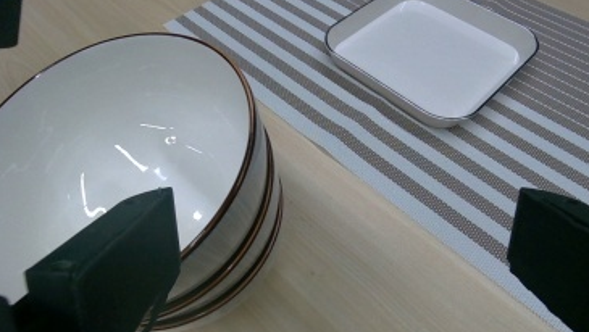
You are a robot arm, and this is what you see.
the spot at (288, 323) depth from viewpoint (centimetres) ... 20.6
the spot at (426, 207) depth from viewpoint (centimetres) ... 24.0
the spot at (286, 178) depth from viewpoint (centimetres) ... 26.0
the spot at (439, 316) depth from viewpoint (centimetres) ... 20.2
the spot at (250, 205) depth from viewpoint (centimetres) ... 12.8
